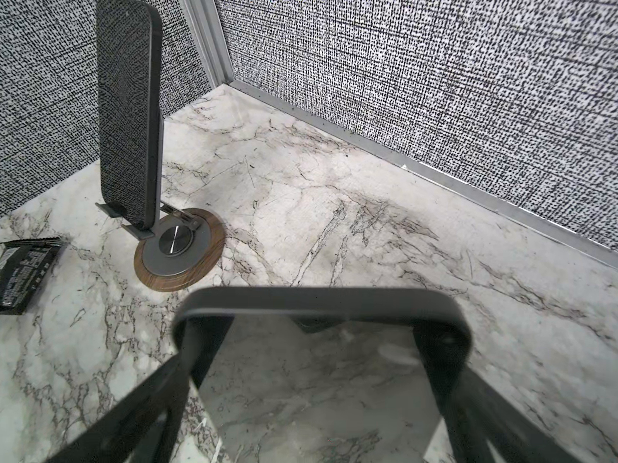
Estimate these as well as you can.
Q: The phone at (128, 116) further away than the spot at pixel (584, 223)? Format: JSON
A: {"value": false}
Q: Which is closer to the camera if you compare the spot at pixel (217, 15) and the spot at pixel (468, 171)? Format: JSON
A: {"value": "spot at pixel (468, 171)"}
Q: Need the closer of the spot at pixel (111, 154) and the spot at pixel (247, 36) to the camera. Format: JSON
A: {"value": "spot at pixel (111, 154)"}
